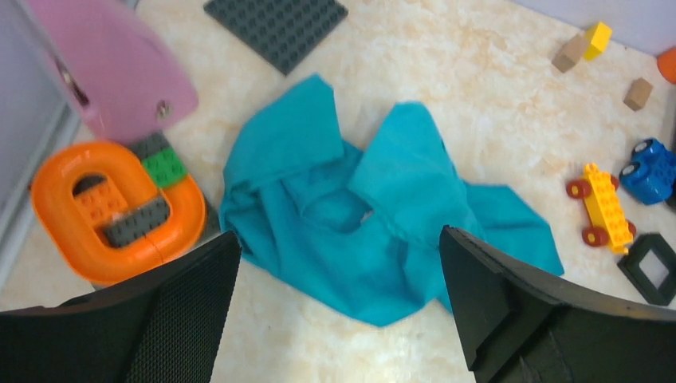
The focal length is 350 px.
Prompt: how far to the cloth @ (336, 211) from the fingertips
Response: 22.1 cm

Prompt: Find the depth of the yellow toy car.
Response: 43.3 cm

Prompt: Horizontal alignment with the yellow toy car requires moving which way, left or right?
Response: right

